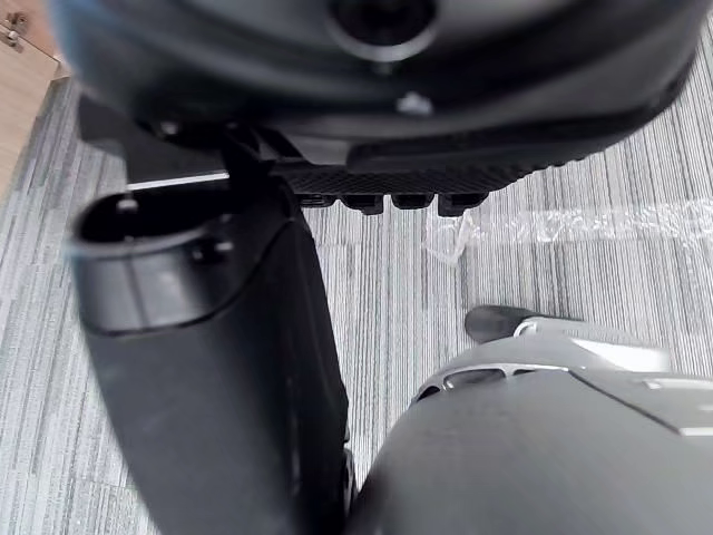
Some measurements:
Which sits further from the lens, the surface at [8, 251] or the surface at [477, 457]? the surface at [8, 251]
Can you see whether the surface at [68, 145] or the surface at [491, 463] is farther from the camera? the surface at [68, 145]
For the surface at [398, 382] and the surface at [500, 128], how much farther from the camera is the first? roughly 22.0 in
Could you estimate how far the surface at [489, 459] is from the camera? roughly 2.7 in
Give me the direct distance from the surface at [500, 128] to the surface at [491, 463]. roughly 2.5 in
